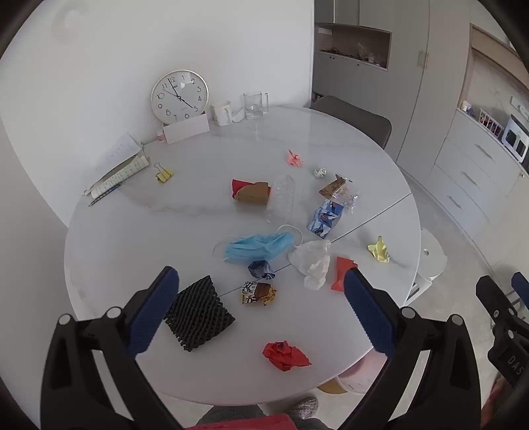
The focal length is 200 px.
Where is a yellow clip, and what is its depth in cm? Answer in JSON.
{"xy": [166, 173], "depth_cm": 60.0}
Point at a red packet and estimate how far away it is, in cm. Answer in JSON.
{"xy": [344, 263], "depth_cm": 38.0}
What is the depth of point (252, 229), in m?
0.463
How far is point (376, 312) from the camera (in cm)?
7.3
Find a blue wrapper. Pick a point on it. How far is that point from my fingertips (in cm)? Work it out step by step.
Where the fingertips would meet: pixel (260, 268), depth ≈ 13.1 cm
Blue wrapper: pixel (326, 217), depth ≈ 42.6 cm
Forward = object depth - fingertip depth = 42.6 - 13.1 = 29.5 cm
Right of the fingertips ≈ 14.2 cm
Down from the fingertips ≈ -3.2 cm
Total distance = √(forward² + right² + down²) = √(29.5² + 14.2² + (-3.2)²) = 32.9 cm
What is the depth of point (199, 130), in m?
0.773
